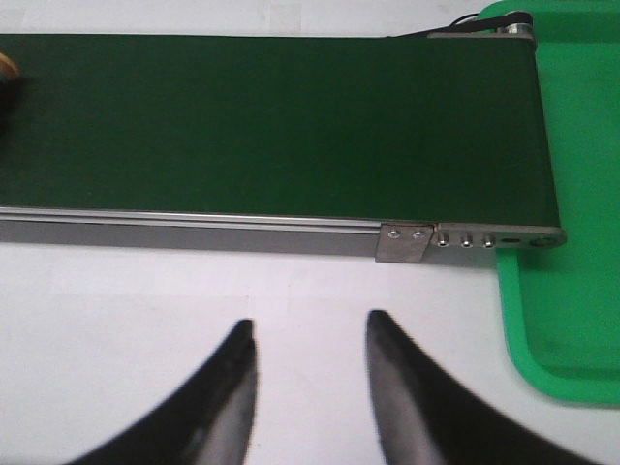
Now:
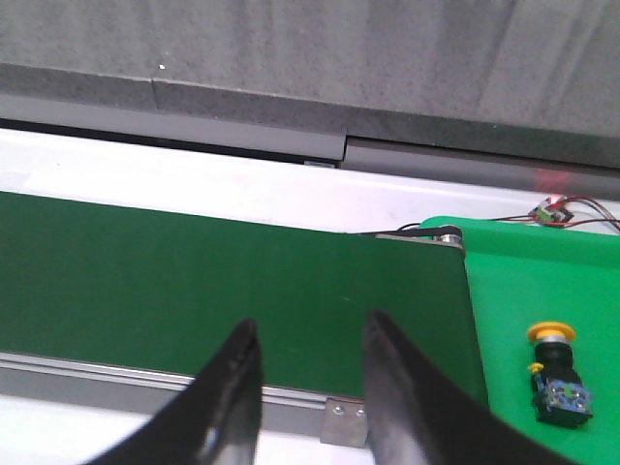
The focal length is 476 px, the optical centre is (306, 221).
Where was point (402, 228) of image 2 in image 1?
[456, 22]
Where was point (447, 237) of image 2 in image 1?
[514, 27]
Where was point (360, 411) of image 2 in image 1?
[417, 233]
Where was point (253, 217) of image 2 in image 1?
[280, 30]
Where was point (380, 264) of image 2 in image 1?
[433, 72]
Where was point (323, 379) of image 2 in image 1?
[376, 205]
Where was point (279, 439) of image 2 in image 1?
[334, 262]
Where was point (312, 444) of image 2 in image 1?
[367, 263]
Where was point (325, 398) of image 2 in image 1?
[380, 224]
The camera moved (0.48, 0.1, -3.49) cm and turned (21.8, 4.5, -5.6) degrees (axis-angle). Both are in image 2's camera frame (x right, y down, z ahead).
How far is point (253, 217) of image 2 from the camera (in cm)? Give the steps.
In image 1: (280, 30)
Lens distortion: small
Without the rotation = (280, 30) rotated by (-21.8, -4.5, 5.6) degrees = (254, 217)
Disparity in x = 254 - 253 = 1 px, too small to triangulate
Estimated depth ≈ 52.5 cm
